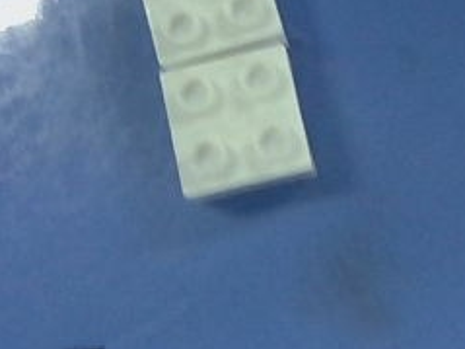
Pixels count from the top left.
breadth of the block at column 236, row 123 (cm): 3.1
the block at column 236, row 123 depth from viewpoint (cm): 21.9
